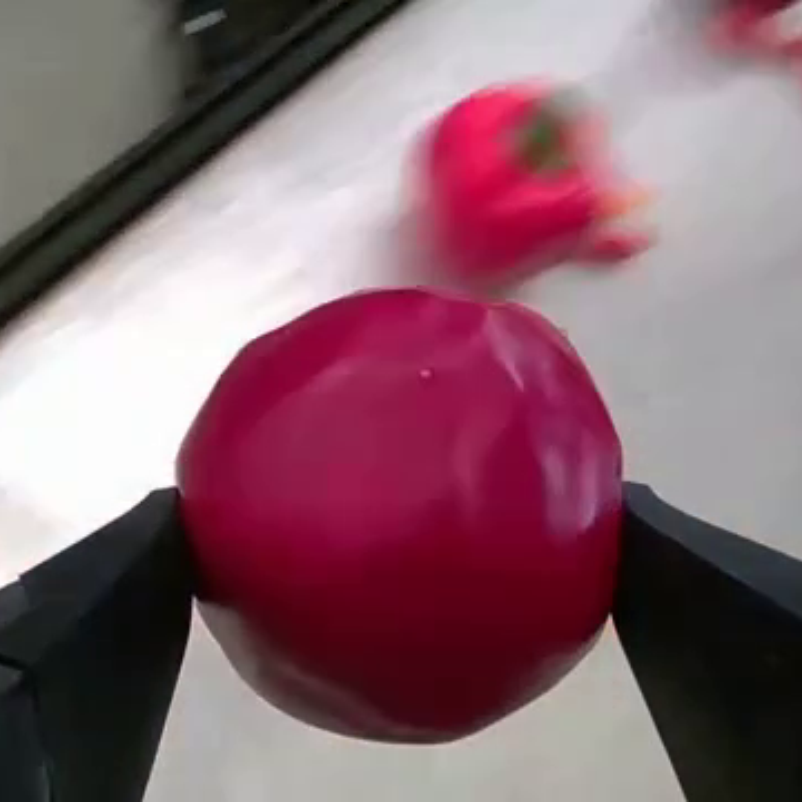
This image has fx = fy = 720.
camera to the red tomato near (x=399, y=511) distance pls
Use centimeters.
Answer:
8.2 centimeters.
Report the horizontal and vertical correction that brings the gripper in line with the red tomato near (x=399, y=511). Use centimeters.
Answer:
Left: 0.2 centimeters and up: 1.6 centimeters.
